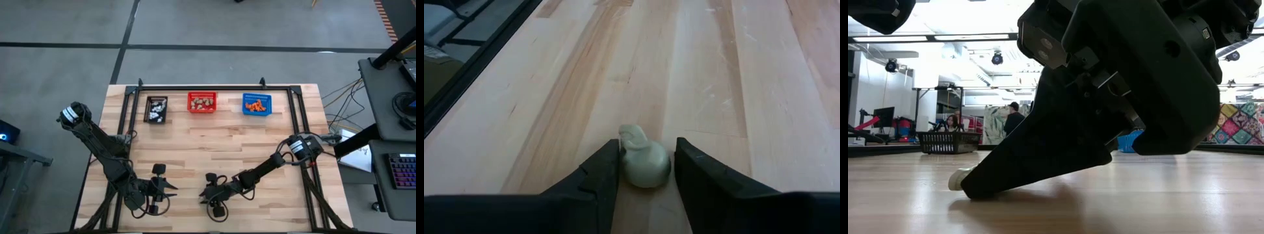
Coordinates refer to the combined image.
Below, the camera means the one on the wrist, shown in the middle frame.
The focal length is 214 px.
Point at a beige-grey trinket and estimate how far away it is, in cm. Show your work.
Pixel: (644, 161)
Edges: (642, 130), (648, 188)
Size in pixels = √((648 − 642)² + (188 − 130)²) = 58 px
Real size ≈ 2.8 cm
Distance = focal length × real size / size in pixels = 214 × 2.8 / 58 = 10.3 cm
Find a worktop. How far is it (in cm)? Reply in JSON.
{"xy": [717, 71], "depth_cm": 14.3}
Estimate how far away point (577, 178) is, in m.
0.067
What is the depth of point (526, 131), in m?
0.127
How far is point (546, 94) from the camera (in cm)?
14.3
